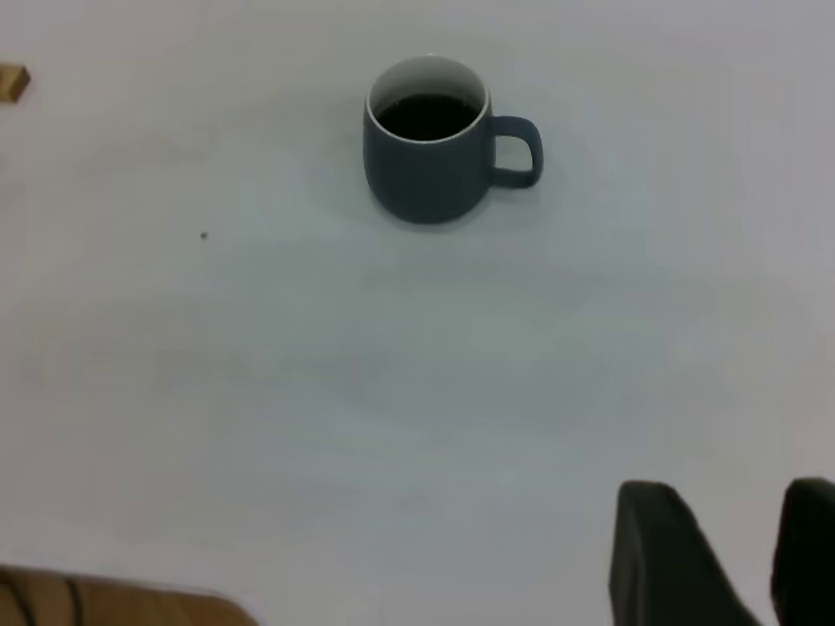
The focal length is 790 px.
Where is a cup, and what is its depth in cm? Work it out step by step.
Position in the image: (429, 168)
Edges: (411, 58), (474, 206)
Size in pixels = sqrt((474 - 411)**2 + (206 - 58)**2) = 161 px
True size ~ 10.9 cm
Distance from the camera = focal length * true size / size in pixels = 790 * 10.9 / 161 = 53.5 cm
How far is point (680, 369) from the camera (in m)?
0.507
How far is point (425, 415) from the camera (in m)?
0.494
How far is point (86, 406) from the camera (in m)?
0.501
